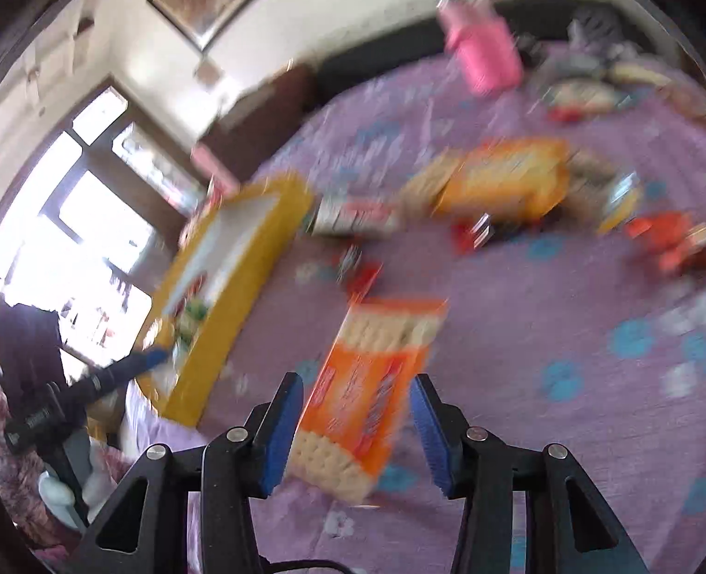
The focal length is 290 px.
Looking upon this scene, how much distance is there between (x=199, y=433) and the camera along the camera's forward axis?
0.22m

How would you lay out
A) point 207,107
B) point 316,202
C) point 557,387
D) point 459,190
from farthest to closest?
point 207,107 > point 316,202 > point 459,190 > point 557,387

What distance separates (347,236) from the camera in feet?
0.82

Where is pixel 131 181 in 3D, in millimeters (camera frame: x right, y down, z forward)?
(-2440, -1223, 2292)

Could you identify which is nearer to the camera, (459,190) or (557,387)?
(557,387)

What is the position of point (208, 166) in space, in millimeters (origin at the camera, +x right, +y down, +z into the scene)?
(-762, -650, 1279)

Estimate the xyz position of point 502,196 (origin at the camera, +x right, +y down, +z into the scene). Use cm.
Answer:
(9.2, -5.7, 15.4)

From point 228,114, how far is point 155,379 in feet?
4.60

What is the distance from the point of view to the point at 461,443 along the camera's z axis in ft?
0.22

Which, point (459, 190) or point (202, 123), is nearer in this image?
point (459, 190)

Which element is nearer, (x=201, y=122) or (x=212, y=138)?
(x=212, y=138)

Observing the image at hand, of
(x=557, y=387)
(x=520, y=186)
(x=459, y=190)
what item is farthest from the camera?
(x=459, y=190)

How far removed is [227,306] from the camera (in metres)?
0.25

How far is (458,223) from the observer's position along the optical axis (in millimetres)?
201

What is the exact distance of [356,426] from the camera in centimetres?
13.7

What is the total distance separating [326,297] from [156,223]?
130.95 inches

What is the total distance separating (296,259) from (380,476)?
0.22m

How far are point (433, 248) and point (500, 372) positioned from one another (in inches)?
4.14

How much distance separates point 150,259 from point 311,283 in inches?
128.78

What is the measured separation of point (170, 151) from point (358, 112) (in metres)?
3.28

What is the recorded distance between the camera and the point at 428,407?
0.09 metres

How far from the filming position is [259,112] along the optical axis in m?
1.32

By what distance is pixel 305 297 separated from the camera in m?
0.25
